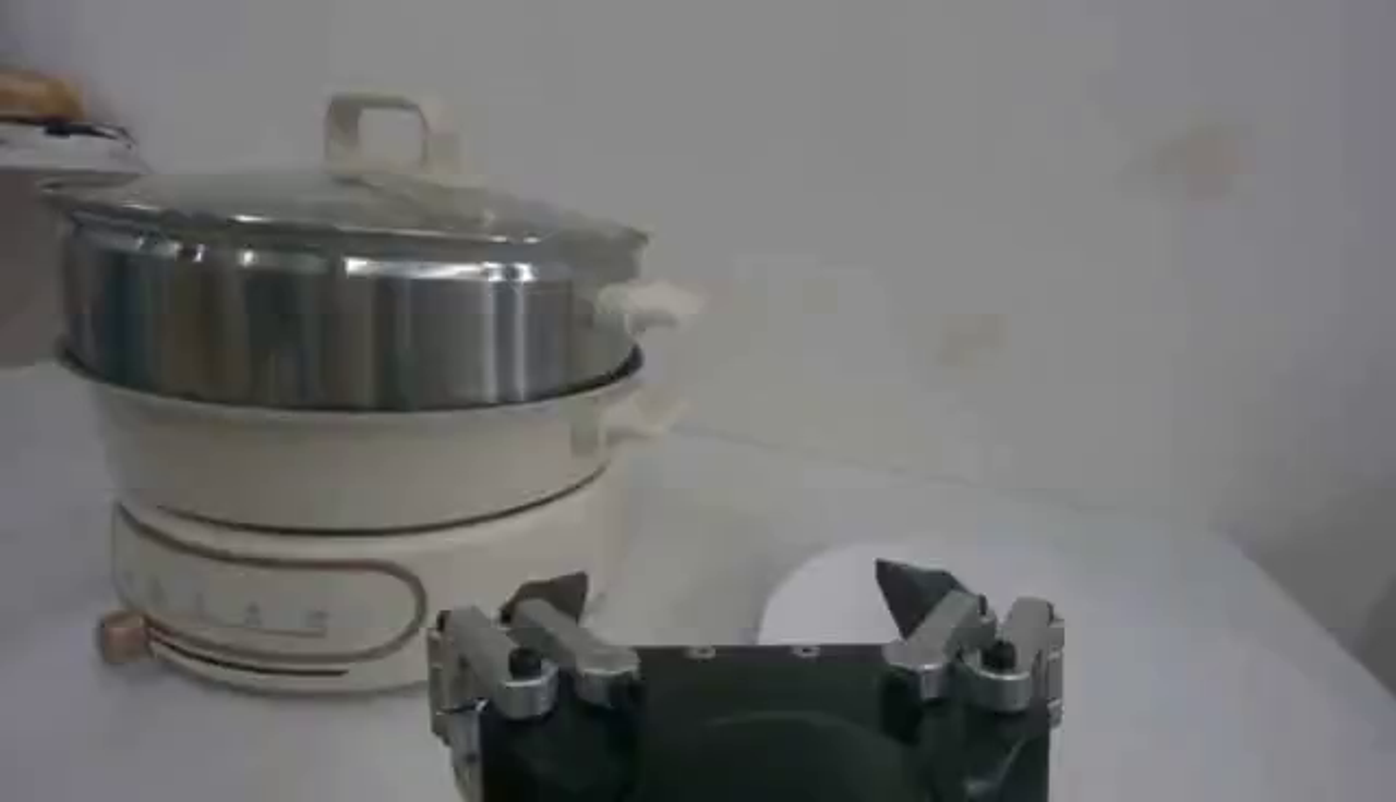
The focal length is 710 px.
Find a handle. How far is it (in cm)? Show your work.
Location: (638, 304)
Opposite edges: (596, 308), (701, 308)
Size in pixels = 701 - 596 = 105 px
Real size ≈ 5.3 cm
Depth = focal length * real size / size in pixels = 710 * 5.3 / 105 = 35.8 cm
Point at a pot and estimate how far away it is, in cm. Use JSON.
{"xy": [360, 284], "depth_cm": 27.8}
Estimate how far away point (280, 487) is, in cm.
29.7
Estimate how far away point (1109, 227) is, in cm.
62.6
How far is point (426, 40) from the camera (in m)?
0.735
